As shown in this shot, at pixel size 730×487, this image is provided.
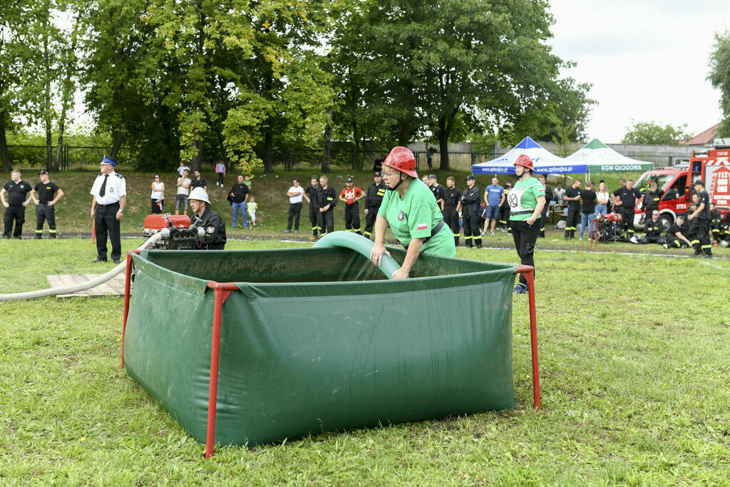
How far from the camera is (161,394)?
4.49 metres

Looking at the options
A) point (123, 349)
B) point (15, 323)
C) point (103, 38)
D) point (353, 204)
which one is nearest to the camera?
point (123, 349)

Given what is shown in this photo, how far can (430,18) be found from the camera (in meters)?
30.6

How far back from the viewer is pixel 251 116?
25.8m

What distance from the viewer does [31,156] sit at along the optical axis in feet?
105

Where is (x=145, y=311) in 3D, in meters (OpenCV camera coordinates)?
(-1.55, 0.48, 4.77)

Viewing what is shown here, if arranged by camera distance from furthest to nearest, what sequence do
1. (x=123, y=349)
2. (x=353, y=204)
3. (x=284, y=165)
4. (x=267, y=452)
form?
1. (x=284, y=165)
2. (x=353, y=204)
3. (x=123, y=349)
4. (x=267, y=452)

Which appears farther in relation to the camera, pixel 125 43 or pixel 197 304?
pixel 125 43

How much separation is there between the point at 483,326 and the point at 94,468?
254 centimetres

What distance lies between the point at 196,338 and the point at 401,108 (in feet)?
90.8

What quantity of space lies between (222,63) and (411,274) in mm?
25554

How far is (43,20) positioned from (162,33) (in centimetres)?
615

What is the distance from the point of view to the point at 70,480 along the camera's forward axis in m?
3.60

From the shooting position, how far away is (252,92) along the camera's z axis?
89.4ft

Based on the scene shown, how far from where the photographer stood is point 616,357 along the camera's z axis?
6.28 metres

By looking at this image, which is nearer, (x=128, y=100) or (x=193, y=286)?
(x=193, y=286)

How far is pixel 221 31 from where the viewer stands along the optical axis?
2567cm

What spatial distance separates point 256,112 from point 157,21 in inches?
188

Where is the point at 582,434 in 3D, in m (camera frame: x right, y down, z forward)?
(1.43, 1.26, 4.44)

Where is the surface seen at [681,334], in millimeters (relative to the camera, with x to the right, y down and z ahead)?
(3427, 979, 7289)

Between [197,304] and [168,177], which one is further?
[168,177]

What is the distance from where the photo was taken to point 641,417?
4715mm

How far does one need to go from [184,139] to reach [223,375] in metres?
23.2
